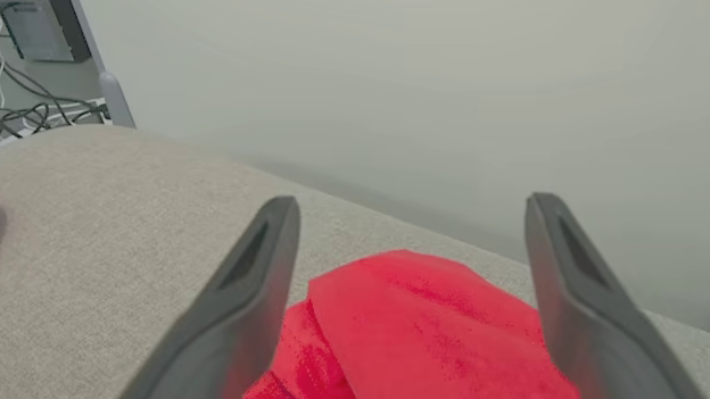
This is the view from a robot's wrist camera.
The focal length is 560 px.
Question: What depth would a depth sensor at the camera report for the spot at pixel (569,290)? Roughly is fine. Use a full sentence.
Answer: Relative to the camera, the spot at pixel (569,290) sits at a depth of 8cm.

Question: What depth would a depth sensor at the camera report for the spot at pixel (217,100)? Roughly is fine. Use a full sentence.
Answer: Relative to the camera, the spot at pixel (217,100) sits at a depth of 79cm.

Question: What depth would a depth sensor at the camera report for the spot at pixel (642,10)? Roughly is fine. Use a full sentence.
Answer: Relative to the camera, the spot at pixel (642,10) sits at a depth of 42cm.

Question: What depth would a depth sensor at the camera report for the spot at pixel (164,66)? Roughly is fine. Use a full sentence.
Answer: Relative to the camera, the spot at pixel (164,66) sits at a depth of 82cm.

